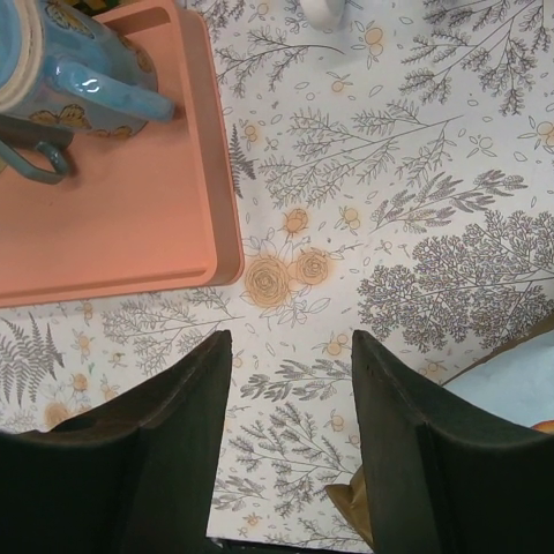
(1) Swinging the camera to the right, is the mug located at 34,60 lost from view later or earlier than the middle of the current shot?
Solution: earlier
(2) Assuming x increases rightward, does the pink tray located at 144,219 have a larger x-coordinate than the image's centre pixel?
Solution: no
